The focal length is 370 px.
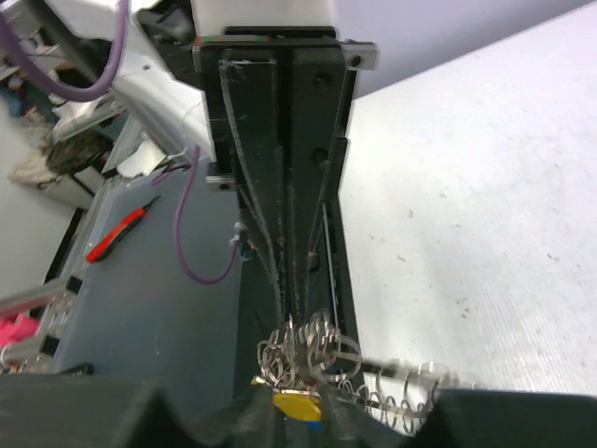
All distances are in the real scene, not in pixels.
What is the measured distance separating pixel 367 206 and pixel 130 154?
0.69m

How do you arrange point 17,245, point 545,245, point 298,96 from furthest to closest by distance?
point 17,245 → point 545,245 → point 298,96

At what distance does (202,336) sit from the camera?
49.4 centimetres

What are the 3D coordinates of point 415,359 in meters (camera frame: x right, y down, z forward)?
(0.119, 0.137, 0.365)

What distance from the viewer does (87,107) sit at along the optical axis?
1193mm

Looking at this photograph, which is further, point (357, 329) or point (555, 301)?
point (357, 329)

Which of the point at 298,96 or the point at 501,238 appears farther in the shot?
the point at 501,238

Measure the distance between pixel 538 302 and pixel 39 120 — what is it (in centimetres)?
291.7

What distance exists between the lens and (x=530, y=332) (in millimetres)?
333

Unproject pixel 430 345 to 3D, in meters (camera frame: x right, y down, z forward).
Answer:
(0.134, 0.123, 0.366)

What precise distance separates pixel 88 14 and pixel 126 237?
461 millimetres

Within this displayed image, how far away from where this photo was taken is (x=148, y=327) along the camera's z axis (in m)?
0.55

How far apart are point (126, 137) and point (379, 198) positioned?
2.623 ft

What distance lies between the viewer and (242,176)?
0.603ft

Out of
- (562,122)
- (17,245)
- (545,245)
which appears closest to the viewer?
(545,245)

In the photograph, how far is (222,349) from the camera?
46.7cm

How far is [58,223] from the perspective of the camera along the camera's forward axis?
2.37 m

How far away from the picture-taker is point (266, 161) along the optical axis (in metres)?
0.15

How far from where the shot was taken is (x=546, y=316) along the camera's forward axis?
0.34m

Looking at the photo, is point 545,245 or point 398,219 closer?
point 545,245

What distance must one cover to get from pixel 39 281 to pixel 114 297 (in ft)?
6.43

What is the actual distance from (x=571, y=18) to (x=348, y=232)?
1.520 ft

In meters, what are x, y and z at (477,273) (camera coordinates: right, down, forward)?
(0.191, 0.053, 0.387)
